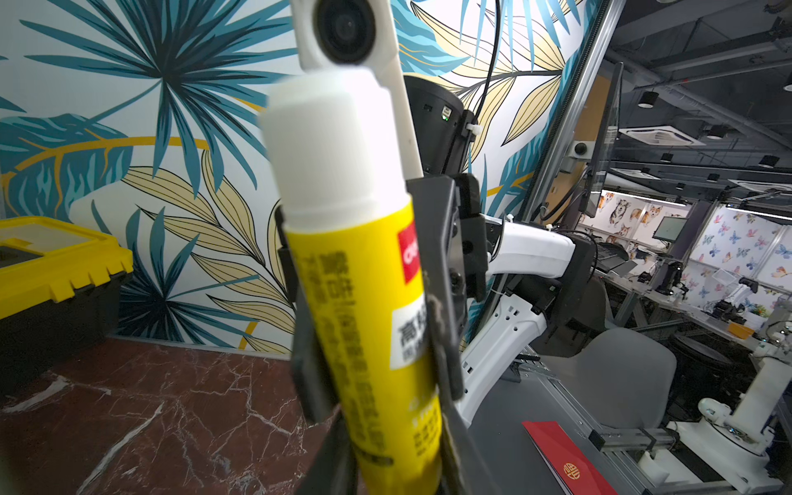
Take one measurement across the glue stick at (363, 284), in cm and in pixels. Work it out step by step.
Actual span ≈ 2.2 cm
Edge pixels: (306, 297), (421, 272)
Span in pixels = √((421 − 306)² + (297 − 272)²) = 118 px
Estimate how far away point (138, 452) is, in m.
0.376
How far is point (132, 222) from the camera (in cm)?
53.0
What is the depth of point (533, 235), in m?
0.318
